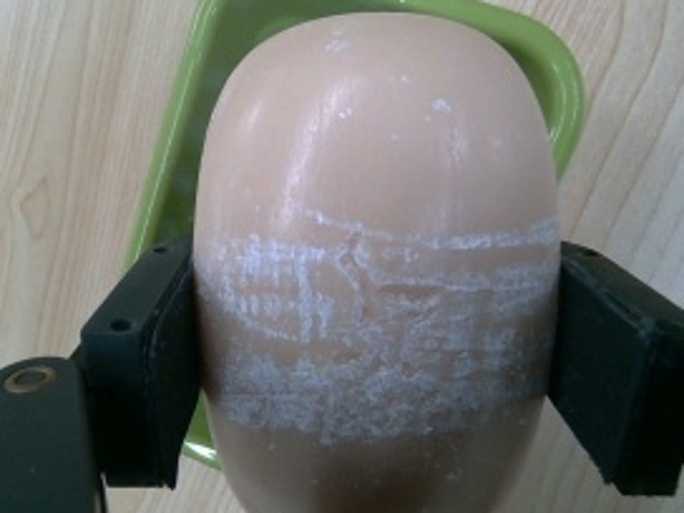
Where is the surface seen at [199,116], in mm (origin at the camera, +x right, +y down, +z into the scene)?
(-34, -34, 131)

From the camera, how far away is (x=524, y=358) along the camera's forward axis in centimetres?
7.4

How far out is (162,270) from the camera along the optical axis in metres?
0.079

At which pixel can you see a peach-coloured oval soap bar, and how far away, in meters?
(378,292), 0.065 meters

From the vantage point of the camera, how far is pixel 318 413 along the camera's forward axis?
0.229 ft

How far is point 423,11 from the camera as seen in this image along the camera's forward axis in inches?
4.70

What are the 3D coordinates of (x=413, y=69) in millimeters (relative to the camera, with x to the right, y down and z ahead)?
(8, -22, 66)

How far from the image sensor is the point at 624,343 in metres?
0.069

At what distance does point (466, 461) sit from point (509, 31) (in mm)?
88

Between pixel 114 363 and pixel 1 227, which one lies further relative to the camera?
pixel 1 227

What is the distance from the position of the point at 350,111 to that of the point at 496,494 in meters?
0.059

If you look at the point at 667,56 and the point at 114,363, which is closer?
the point at 114,363

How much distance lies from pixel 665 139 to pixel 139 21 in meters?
0.153

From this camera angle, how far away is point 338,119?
63 millimetres

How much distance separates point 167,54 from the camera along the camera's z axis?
16.3 centimetres

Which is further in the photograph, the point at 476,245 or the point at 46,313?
the point at 46,313

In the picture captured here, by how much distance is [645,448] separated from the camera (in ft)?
0.229

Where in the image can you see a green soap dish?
[524, 56]

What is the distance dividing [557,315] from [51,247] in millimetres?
161
